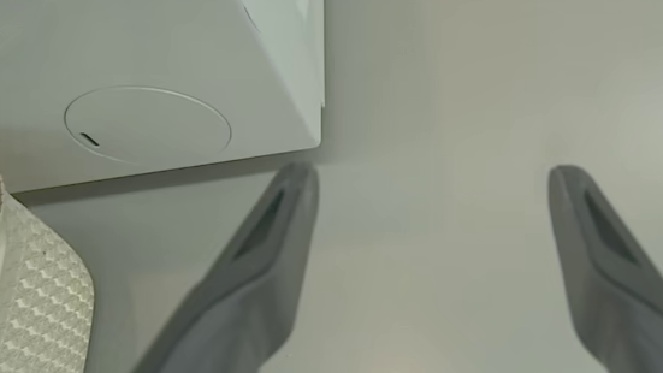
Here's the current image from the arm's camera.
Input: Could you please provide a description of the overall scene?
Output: Two grey gripper fingers extend into view from the bottom of the image, with a smooth, pale grey surface behind them. At the upper left is part of a white, box-like object with a circular panel that has a small dark slot. A textured, off-white item is partly visible at the lower left edge.
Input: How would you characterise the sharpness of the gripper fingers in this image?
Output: Slightly blurred and out of focus.
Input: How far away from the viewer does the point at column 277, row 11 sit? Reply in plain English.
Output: The point at column 277, row 11 is at a depth of 40.8 cm.
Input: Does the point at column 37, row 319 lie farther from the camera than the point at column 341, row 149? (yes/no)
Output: No.
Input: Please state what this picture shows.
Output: The picture shows two grey gripper fingers in front of a plain, pale grey surface, with part of a white appliance-like object bearing a round panel at the upper left and a textured off-white item at the lower left.
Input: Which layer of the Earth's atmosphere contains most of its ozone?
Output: The stratosphere contains most of the ozone in the Earth's atmosphere.
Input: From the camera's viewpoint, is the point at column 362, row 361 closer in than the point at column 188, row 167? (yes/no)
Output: Yes.
